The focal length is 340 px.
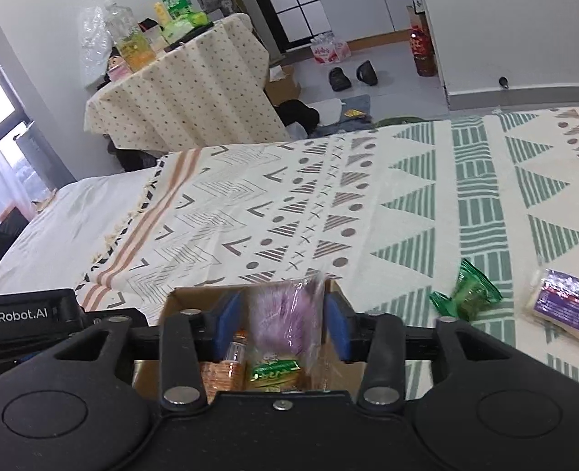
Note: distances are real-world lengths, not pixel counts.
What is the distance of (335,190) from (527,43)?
1.289 m

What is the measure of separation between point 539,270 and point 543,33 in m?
1.354

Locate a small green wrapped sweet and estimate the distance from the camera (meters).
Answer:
(466,293), 0.260 meters

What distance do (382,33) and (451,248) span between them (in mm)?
2488

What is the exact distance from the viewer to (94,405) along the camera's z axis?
4.9 centimetres

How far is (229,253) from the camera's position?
0.480 metres

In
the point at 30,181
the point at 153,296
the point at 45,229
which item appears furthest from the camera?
the point at 30,181

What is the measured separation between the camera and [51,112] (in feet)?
4.194

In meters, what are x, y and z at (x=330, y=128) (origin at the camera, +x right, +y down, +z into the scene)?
(0.199, -0.516, 1.579)

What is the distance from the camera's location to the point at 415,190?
0.423 m

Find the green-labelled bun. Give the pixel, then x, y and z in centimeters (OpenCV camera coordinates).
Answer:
(275, 371), at (-1.1, 11.5, 27.3)

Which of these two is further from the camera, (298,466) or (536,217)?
(536,217)

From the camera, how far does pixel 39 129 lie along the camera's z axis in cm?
139.9

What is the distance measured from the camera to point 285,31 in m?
2.902

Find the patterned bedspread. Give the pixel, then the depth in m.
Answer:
(409, 207), 0.402 m

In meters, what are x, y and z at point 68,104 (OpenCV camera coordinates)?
(-1.116, -0.642, 1.348)

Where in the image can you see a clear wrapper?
[284, 320]

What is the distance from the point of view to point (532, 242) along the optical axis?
0.288 meters

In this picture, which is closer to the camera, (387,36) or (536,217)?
(536,217)

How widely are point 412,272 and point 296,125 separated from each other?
1101 mm

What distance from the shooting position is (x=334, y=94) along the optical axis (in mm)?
1884
